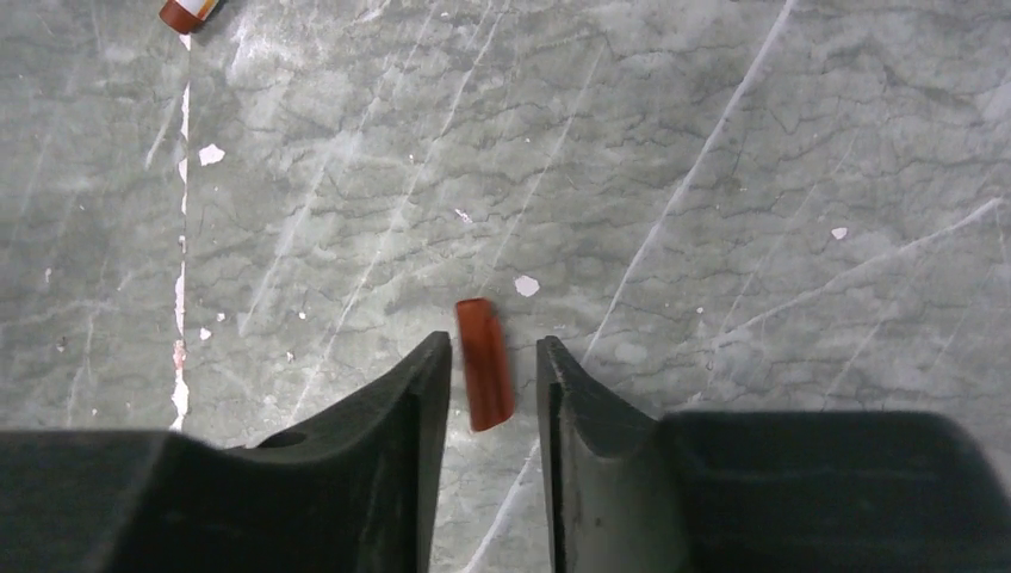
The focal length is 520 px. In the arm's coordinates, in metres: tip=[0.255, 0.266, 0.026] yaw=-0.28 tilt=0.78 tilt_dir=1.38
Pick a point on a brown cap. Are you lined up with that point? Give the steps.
Brown cap: pixel (184, 26)
Where the gripper would land, going straight down: (501, 337)
Gap right in the picture ~ -0.099 m
Gap up in the picture ~ 0.097 m
Picture right, in the arm's axes = (cos(yaw), sin(yaw)) = (cos(-0.28), sin(-0.28)) = (0.961, -0.276)
Picture up, in the arm's axes = (-sin(yaw), cos(yaw)) = (0.276, 0.961)
Move = gap right * picture right + gap up * picture up = -0.099 * (0.961, -0.276) + 0.097 * (0.276, 0.961) = (-0.068, 0.121) m
Goal = tip + move = (0.255, 0.266) + (-0.068, 0.121) = (0.187, 0.387) m
Distance to move = sqrt((-0.068)**2 + 0.121**2) = 0.139 m
Lined up (within 0.02 m)? 0.139 >= 0.02, so no
